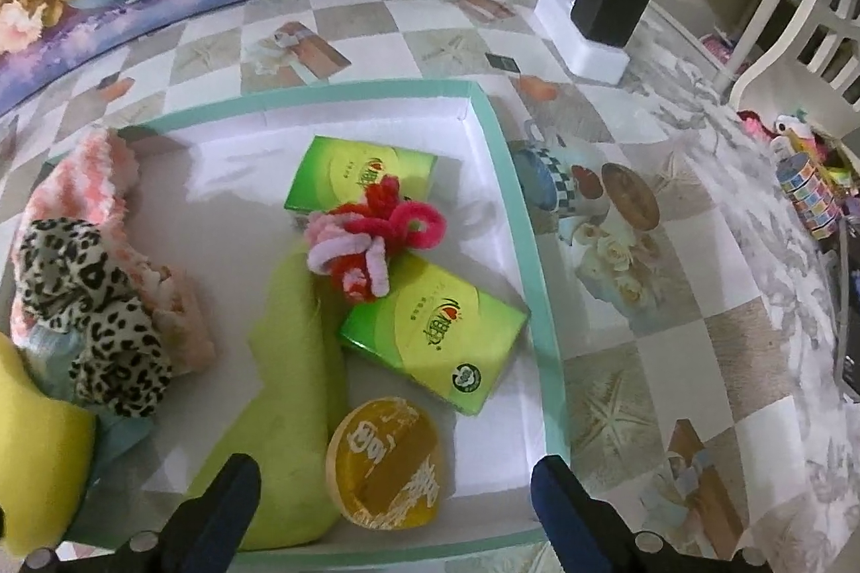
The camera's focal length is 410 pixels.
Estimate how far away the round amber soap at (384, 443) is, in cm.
15.1
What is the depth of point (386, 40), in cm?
24.8
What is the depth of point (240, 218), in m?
0.200
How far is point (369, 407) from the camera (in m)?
0.146
